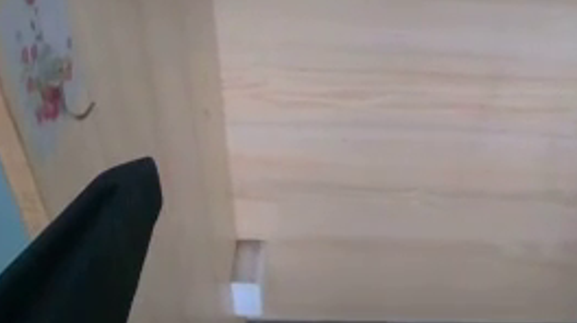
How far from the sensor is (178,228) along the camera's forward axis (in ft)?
2.237

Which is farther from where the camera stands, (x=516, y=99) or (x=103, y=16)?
(x=516, y=99)

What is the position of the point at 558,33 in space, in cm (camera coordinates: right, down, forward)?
(31.1, -14.6, 83.6)

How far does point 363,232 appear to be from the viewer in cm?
107.6

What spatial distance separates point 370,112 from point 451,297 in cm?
40.6

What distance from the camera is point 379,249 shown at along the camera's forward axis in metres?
1.098

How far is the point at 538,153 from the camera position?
0.959m

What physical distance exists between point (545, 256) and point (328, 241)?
33.4 cm

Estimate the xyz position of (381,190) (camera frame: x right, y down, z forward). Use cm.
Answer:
(13.0, 4.3, 101.7)

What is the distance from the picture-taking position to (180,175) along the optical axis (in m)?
0.688

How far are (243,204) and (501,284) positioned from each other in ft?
1.416

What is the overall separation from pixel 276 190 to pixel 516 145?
0.328m

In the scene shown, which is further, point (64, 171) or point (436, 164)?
point (436, 164)

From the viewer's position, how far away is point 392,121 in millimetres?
932

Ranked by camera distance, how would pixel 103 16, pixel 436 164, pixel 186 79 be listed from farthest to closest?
pixel 436 164, pixel 186 79, pixel 103 16

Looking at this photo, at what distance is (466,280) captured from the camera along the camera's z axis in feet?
3.745

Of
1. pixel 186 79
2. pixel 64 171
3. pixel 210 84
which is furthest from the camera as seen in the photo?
pixel 210 84

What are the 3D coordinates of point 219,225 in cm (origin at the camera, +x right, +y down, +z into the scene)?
(-8.1, 8.2, 93.3)

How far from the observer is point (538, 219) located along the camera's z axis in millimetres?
1043

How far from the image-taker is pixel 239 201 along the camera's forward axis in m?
1.042

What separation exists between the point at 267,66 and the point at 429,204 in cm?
31.3

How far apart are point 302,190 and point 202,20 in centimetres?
32.4

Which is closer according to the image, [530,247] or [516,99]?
[516,99]
